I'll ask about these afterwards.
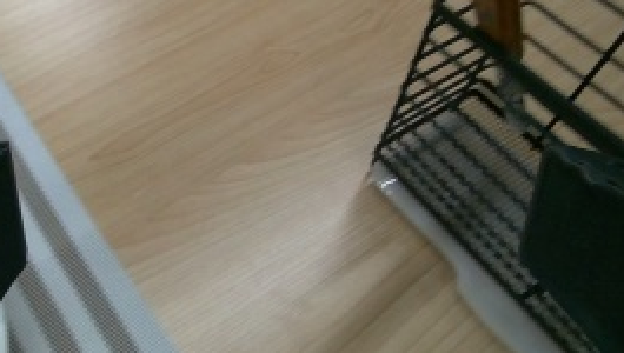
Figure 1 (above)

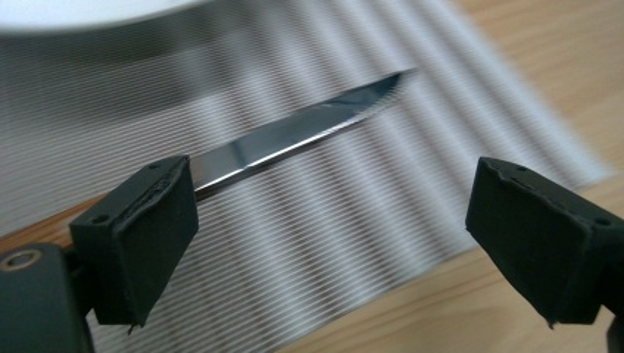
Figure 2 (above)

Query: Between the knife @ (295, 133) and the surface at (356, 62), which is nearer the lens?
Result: knife @ (295, 133)
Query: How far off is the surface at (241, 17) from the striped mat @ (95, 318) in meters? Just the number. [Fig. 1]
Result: 0.233
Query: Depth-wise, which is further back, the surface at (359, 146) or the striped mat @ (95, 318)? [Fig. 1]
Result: surface at (359, 146)
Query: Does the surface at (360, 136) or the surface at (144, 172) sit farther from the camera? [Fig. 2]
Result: surface at (360, 136)
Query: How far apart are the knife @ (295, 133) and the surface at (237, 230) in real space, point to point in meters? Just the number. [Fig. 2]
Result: 0.046
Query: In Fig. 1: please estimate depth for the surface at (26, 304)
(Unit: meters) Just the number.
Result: 0.239
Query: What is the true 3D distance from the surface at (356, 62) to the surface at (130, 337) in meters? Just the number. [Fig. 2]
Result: 0.142
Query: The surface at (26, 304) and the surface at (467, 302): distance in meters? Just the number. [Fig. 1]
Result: 0.223
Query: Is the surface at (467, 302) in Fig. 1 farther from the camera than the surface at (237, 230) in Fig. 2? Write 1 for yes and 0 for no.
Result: 1
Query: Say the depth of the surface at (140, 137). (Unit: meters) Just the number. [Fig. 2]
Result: 0.127
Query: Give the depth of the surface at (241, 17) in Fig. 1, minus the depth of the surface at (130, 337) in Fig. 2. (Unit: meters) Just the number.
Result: 0.271
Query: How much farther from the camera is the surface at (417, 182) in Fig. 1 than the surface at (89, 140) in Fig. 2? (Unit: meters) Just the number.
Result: 0.167
